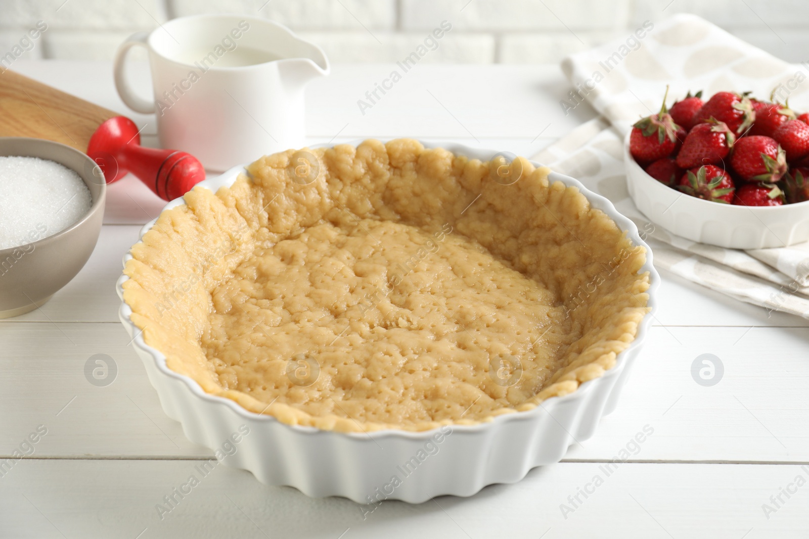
### From the camera's point of view, is the red rolling pin handle or the white ceramic baking dish seen at (395, 448) farther away?
a: the white ceramic baking dish
b: the red rolling pin handle
b

### Can you tell how far the shortcrust pastry in dish seen at (386, 288) is from the camera?
a: 33.0 centimetres
b: 63.9 centimetres
b

### The red strawberry seen at (654, 136) — depth?
a: 10.7 centimetres
b: 69.9 centimetres
c: 20.0 centimetres
d: 37.4 centimetres
b

### Which object lies further away from the lens, pixel (707, 61) or pixel (675, 298)?
a: pixel (707, 61)
b: pixel (675, 298)
a

### Distance of the jug spout from the lens?
a: 46.7 centimetres
b: 70.5 centimetres
b

### How much farther from the camera is pixel (798, 346) than pixel (186, 388)?
a: 11.0 centimetres
b: 1.9 centimetres
c: 3.4 centimetres
d: 6.1 centimetres
a

### How far are the white ceramic baking dish seen at (395, 448) and the shortcrust pastry in dish seen at (386, 288) from each other?
a: 14.4 centimetres
b: 20.2 centimetres
a

